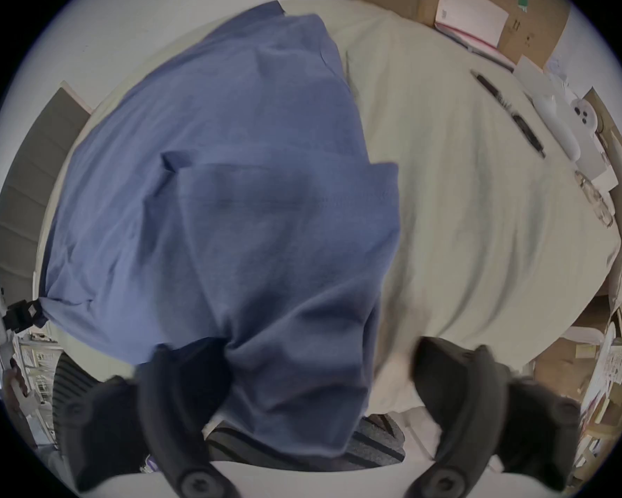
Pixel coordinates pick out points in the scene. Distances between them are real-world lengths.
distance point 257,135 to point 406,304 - 12.2 centimetres
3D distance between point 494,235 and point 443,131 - 7.9 centimetres
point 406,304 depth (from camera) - 8.6 centimetres
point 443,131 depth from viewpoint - 10.4 centimetres
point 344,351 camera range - 8.2 centimetres
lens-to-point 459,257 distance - 8.6 centimetres
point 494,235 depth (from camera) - 8.5 centimetres
